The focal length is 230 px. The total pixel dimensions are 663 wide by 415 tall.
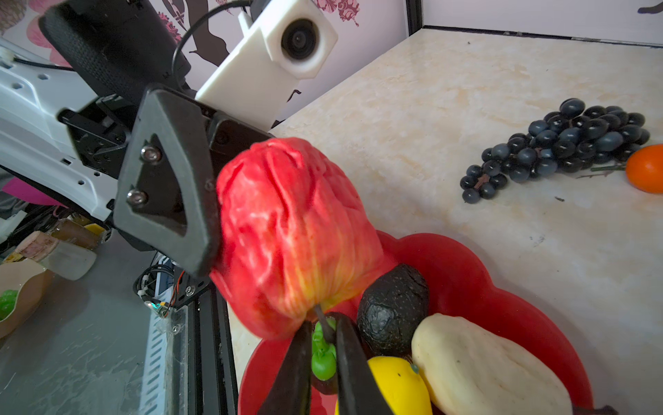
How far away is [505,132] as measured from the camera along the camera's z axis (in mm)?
337

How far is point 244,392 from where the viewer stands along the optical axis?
0.21 meters

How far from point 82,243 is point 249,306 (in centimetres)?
75.1

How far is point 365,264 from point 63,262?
2.377 ft

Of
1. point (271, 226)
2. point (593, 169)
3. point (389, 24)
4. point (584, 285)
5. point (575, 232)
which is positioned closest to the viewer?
point (271, 226)

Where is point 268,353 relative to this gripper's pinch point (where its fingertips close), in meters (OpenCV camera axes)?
(-0.055, 0.093, 0.137)

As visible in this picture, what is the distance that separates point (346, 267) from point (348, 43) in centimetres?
73.6

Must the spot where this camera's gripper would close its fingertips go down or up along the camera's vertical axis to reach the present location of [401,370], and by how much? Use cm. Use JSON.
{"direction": "down", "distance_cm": 6.3}

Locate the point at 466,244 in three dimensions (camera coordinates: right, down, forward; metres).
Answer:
(0.164, 0.048, 0.266)

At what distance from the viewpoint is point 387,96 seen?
51.5 centimetres

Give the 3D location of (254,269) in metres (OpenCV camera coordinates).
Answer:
(-0.021, 0.020, 0.070)

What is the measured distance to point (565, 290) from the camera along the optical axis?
210mm

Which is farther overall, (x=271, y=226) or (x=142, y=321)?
(x=142, y=321)

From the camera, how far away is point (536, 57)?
0.41 m

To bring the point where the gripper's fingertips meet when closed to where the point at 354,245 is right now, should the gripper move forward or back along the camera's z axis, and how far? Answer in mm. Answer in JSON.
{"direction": "back", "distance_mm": 20}

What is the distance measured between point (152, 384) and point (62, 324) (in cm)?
32.2

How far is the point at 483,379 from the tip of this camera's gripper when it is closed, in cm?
12.6

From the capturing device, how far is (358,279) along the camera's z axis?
0.264 ft

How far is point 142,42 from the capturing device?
0.501ft

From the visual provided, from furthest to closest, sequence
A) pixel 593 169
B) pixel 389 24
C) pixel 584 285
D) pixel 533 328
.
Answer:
1. pixel 389 24
2. pixel 593 169
3. pixel 584 285
4. pixel 533 328

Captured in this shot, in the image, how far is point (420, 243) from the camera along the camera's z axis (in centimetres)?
23.9

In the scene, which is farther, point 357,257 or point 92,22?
point 92,22

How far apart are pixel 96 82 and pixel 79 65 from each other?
12 mm

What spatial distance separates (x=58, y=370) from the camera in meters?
0.38

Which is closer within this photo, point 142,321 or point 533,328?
point 533,328

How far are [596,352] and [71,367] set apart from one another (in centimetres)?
66.3

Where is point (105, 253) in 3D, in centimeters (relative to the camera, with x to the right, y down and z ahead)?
(-52.0, 12.0, 55.5)
